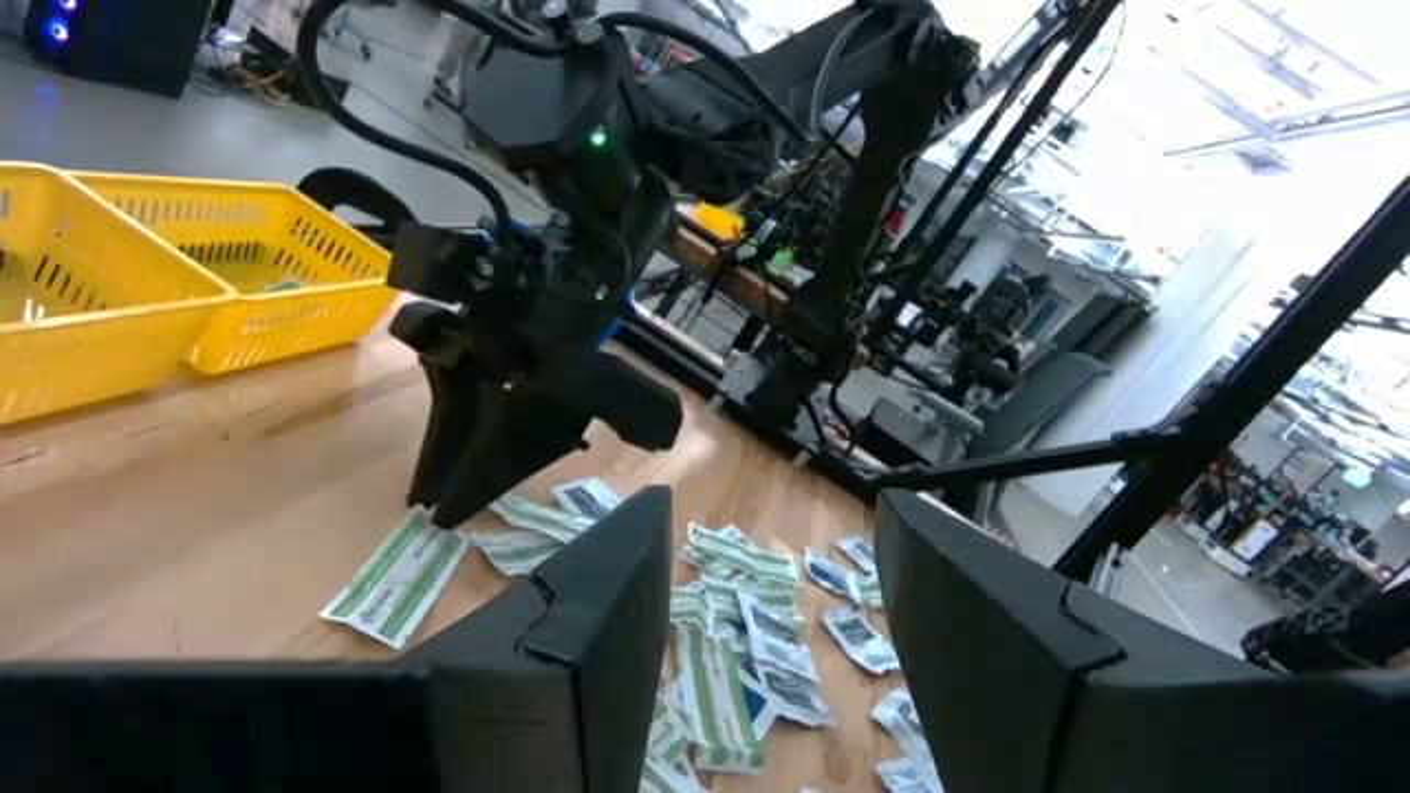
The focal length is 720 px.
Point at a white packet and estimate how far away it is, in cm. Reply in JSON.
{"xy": [864, 642], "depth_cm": 49.6}
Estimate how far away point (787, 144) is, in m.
0.413
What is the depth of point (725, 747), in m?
0.332
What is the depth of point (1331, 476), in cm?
373.7
